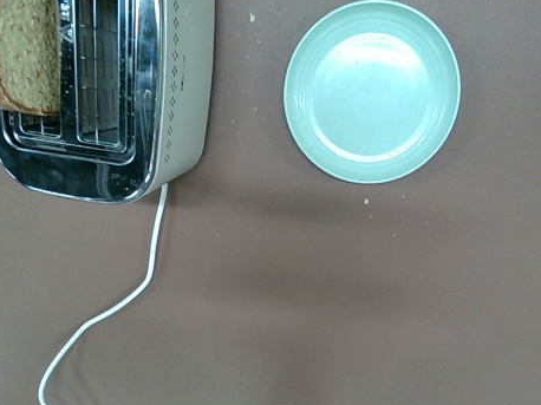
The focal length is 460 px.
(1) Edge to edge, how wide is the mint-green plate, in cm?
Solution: ~19.9 centimetres.
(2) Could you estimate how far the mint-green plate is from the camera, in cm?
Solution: ~53.1 centimetres.
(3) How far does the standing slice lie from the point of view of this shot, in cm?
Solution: ~35.7 centimetres.
